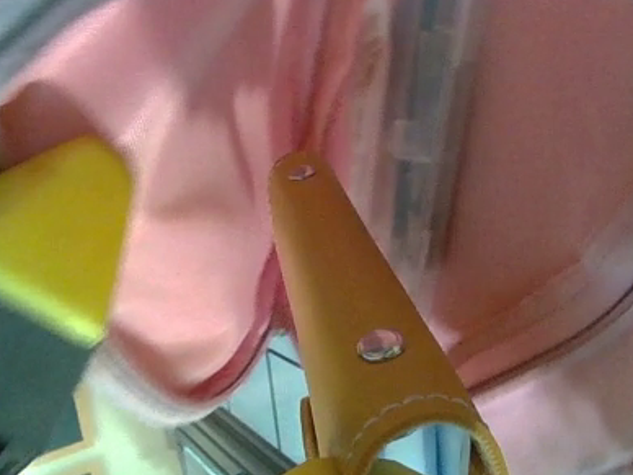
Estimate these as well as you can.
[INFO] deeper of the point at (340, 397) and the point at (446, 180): The point at (446, 180)
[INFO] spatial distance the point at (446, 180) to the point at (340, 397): 9.5 cm
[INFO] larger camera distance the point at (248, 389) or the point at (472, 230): The point at (248, 389)
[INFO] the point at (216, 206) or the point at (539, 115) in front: The point at (539, 115)
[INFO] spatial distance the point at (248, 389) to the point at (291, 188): 47.4 cm
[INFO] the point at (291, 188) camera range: 15.0 cm
